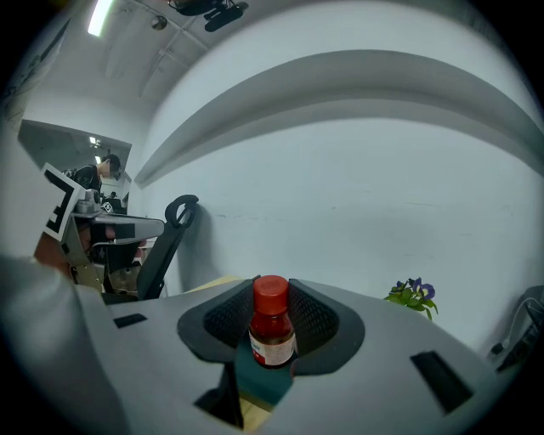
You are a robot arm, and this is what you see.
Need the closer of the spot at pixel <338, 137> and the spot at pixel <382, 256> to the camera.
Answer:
Checking the spot at pixel <338, 137> against the spot at pixel <382, 256>, the one with less depth is the spot at pixel <382, 256>.
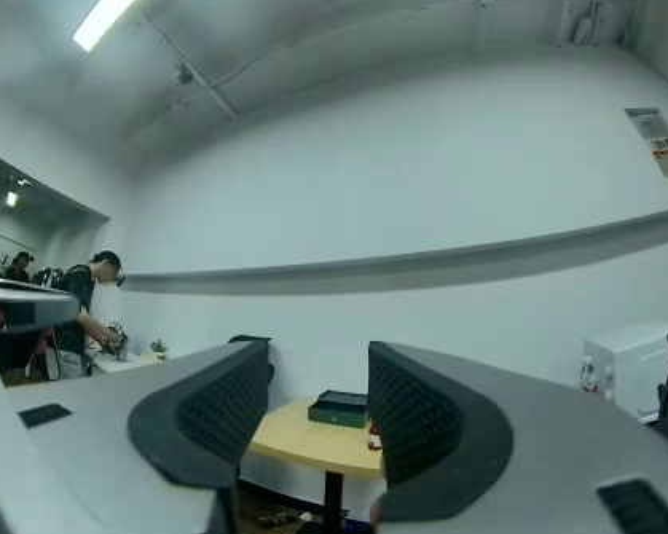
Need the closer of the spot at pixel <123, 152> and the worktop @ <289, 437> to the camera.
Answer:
Checking the spot at pixel <123, 152> against the worktop @ <289, 437>, the one with less depth is the worktop @ <289, 437>.
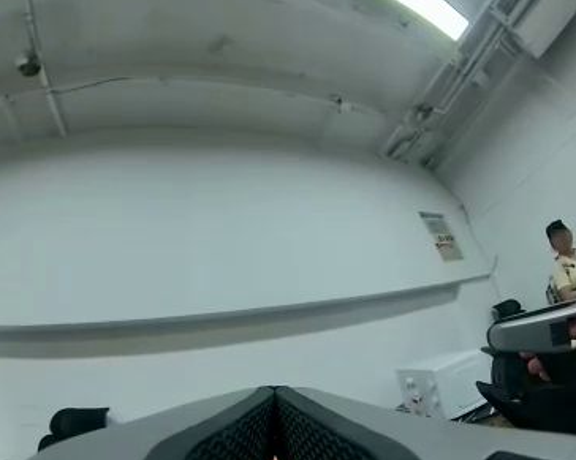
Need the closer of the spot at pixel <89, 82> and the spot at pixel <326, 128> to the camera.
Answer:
Checking the spot at pixel <89, 82> against the spot at pixel <326, 128>, the one with less depth is the spot at pixel <89, 82>.
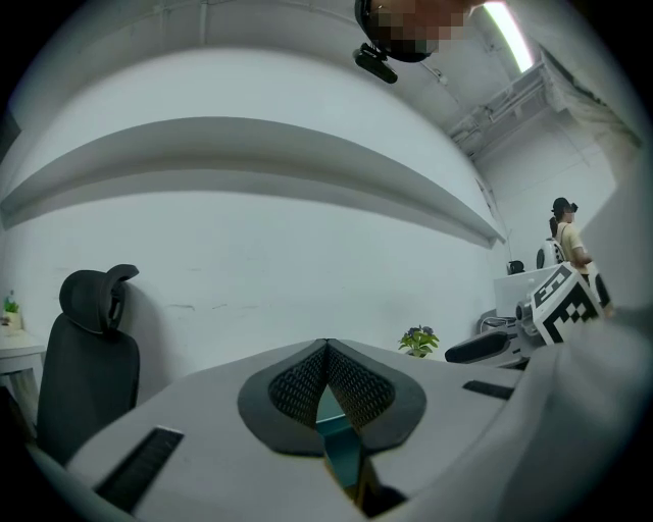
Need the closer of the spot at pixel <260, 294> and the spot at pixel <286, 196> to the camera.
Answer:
Checking the spot at pixel <260, 294> against the spot at pixel <286, 196>, the one with less depth is the spot at pixel <260, 294>.
